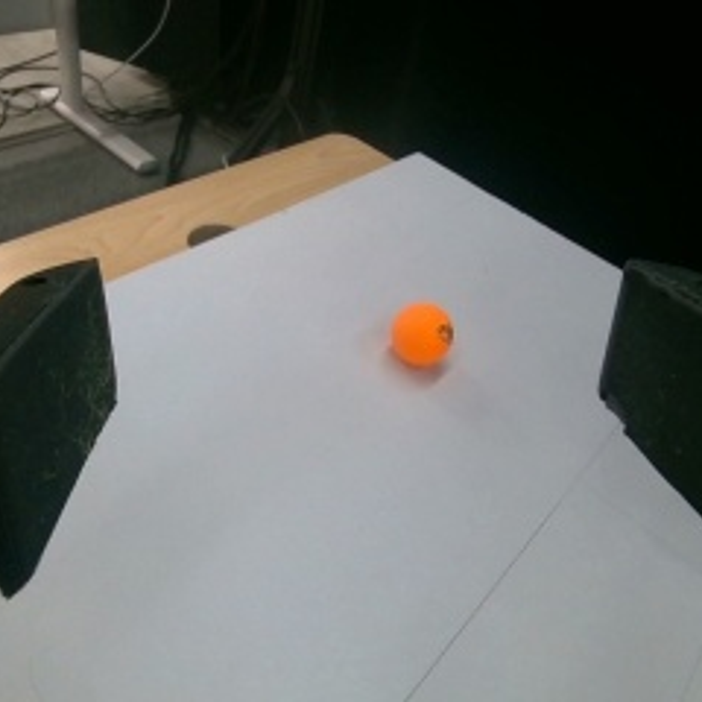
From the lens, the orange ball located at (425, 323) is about 394 mm away.
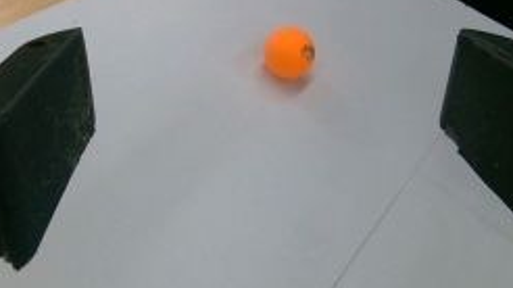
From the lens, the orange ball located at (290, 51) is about 339 mm away.
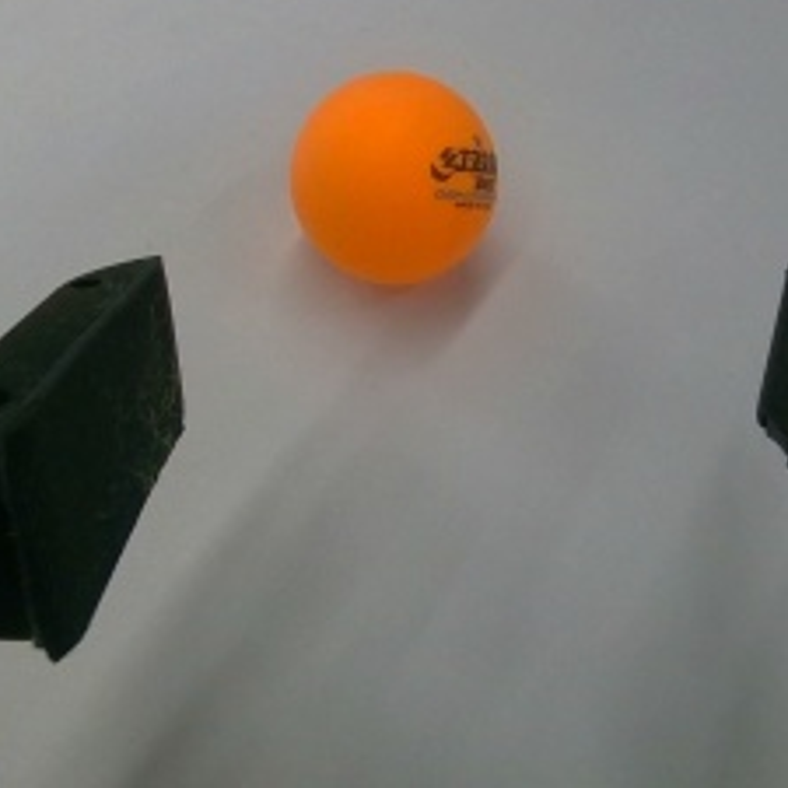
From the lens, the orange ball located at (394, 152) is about 128 mm away.
